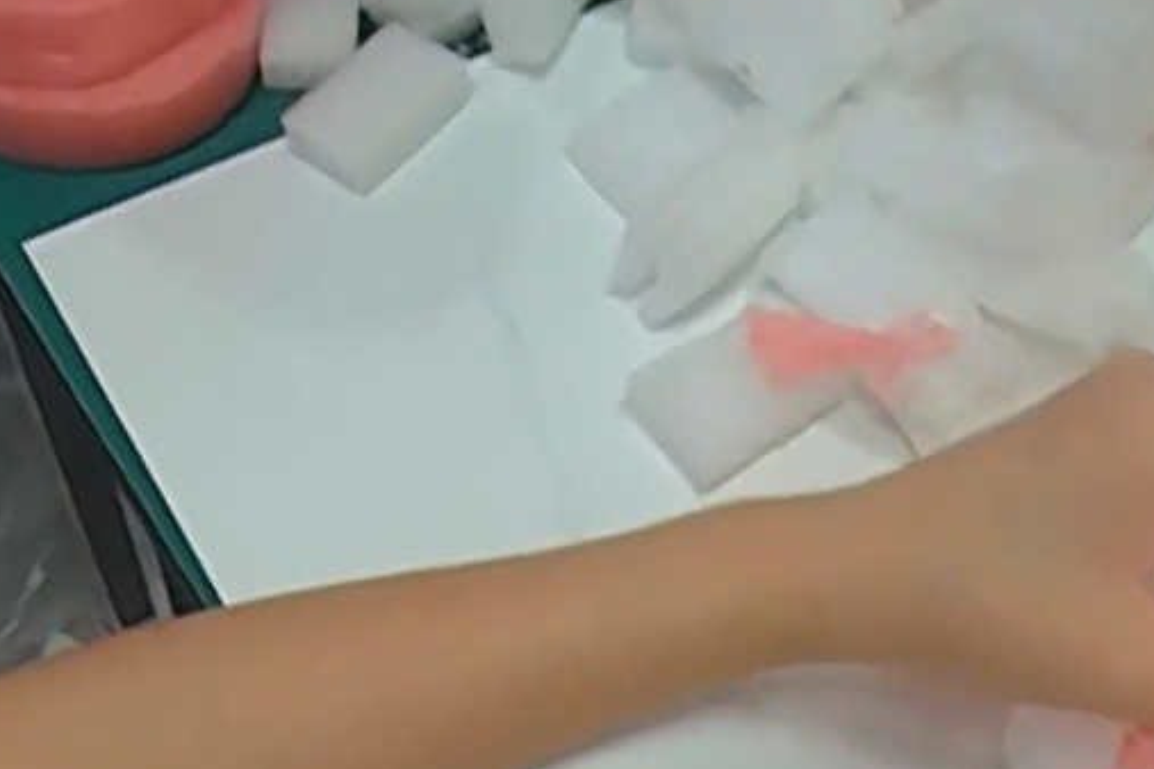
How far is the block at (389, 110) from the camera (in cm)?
42.0
